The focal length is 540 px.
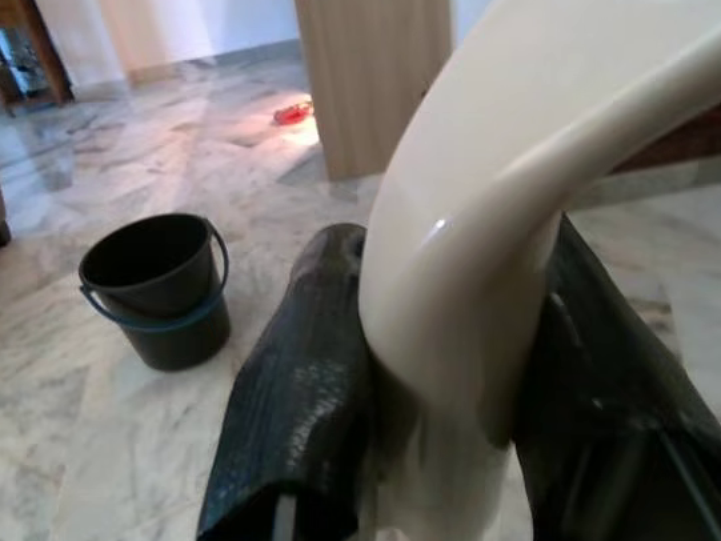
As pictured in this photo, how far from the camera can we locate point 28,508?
1003 mm

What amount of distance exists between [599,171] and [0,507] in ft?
4.116

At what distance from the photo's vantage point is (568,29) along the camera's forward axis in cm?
7.1

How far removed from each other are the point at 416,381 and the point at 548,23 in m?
0.053

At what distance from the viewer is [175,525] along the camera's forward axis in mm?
935

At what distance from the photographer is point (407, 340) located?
6.1 cm

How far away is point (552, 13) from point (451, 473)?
0.067 meters

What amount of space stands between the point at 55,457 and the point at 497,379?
1245 mm

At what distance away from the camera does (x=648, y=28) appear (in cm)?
6.3

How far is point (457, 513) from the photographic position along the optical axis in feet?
0.289

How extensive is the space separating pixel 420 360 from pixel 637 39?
0.046m

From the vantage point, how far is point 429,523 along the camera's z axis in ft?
0.287

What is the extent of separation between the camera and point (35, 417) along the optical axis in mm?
1175

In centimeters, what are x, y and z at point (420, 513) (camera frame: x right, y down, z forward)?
(0.9, 3.8, 8.6)

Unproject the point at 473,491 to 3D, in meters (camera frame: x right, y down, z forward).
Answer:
(0.018, 0.034, 0.085)

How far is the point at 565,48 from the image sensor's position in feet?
0.234

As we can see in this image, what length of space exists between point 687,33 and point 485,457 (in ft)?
0.196

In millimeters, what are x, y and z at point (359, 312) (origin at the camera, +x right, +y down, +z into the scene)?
(0, 5, 66)
